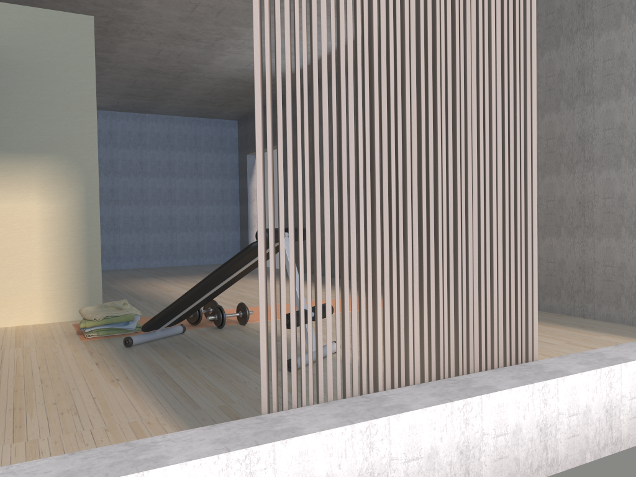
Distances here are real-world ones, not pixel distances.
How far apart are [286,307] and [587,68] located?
3.13 m

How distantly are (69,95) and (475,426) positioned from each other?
13.7ft

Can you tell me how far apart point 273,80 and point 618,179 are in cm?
500

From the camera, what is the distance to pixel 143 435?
204cm

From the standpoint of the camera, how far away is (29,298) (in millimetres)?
4378

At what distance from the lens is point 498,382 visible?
5.73 ft

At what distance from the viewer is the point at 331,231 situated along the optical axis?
7.62 m

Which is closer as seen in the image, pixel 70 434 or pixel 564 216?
pixel 70 434

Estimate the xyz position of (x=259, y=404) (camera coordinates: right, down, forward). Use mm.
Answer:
(-249, 713, 2364)

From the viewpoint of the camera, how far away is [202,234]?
34.2 feet

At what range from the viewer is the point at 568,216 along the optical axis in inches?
170

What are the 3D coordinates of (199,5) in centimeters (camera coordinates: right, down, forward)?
(-108, -212, 502)

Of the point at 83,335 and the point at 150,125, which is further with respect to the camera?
the point at 150,125

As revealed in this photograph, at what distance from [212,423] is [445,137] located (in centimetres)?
139

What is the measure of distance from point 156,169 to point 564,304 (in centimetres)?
764

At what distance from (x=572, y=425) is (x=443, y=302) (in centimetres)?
59

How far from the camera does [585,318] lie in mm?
4209

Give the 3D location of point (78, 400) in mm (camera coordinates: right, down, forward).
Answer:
(-1069, 725, 2458)

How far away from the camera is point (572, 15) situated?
424cm

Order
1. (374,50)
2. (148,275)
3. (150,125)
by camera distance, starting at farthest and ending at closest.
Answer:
(150,125), (148,275), (374,50)

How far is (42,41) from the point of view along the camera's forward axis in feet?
14.4

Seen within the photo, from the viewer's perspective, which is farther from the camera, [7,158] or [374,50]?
[7,158]

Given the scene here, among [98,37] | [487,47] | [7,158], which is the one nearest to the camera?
[487,47]
